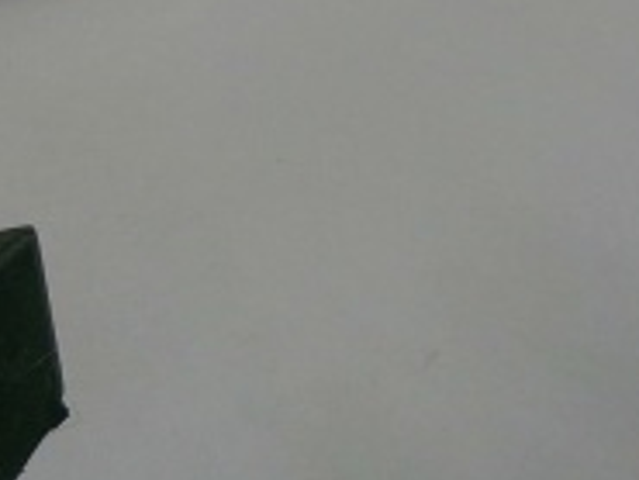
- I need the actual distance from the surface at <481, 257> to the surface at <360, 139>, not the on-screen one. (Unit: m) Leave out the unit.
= 0.074
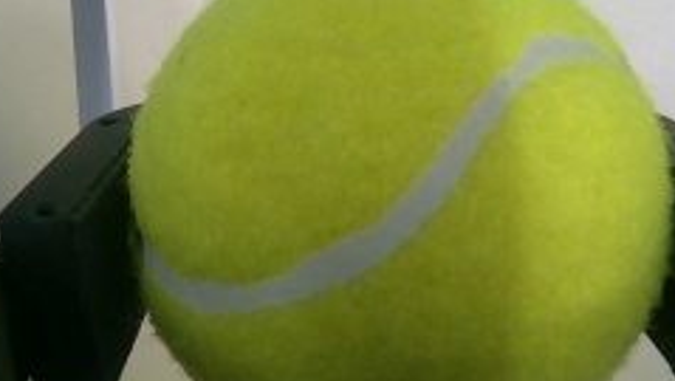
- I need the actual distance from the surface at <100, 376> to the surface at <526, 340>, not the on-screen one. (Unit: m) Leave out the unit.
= 0.052
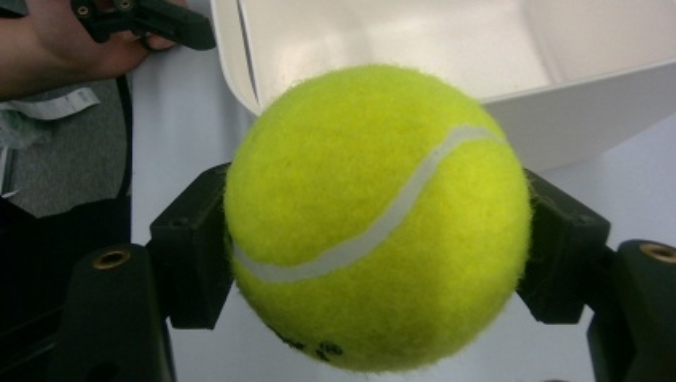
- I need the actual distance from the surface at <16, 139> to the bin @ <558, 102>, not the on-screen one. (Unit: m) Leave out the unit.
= 1.441
